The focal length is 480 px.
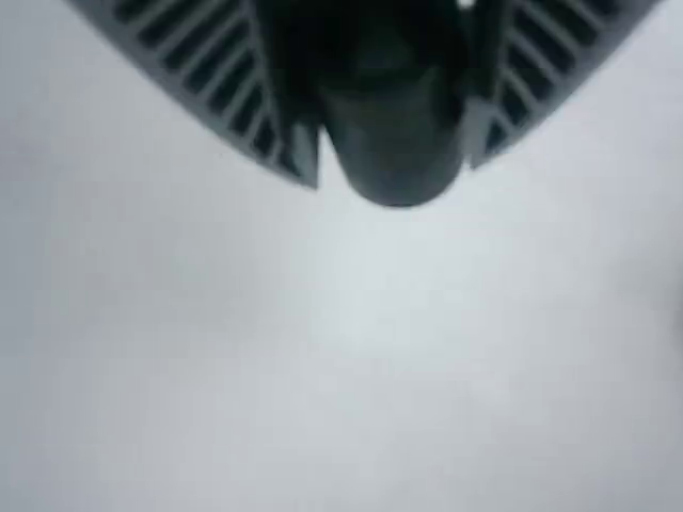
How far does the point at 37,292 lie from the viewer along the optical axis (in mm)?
221

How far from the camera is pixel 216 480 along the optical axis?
0.204 m

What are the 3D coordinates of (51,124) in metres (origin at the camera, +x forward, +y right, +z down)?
(0.235, -0.147, -0.064)

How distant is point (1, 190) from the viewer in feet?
0.755

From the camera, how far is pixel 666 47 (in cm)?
21.9

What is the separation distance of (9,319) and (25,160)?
76 millimetres

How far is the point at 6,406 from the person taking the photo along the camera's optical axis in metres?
0.214

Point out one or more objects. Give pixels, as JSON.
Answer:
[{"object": "black sleeve", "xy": [391, 127]}]

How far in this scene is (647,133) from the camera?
0.706ft

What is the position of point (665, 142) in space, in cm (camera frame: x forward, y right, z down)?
(21.4, 13.8, -5.1)

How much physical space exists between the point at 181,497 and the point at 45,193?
15.3 centimetres

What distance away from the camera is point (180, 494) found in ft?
0.668

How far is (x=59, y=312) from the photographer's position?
0.719 ft
